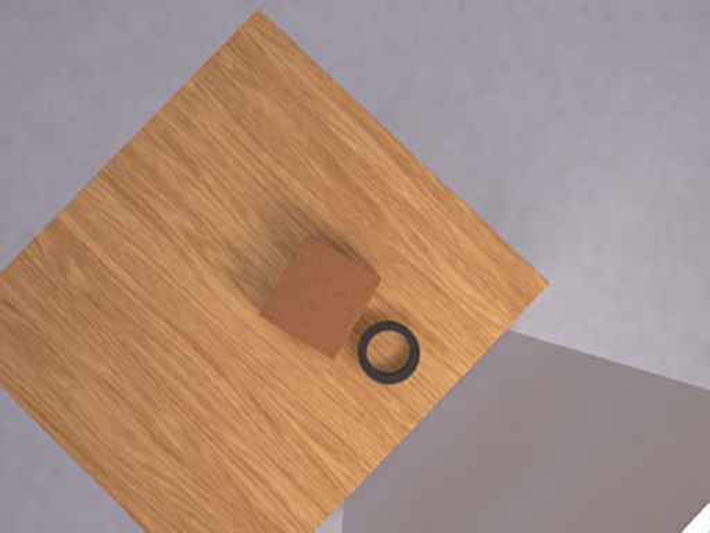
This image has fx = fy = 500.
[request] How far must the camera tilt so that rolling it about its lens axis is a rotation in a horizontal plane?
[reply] 2 deg
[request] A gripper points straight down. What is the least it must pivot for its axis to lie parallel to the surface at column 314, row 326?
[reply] 90 deg
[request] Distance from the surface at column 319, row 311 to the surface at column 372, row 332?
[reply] 10 cm
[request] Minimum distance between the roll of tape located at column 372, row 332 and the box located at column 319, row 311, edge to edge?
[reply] 2 cm
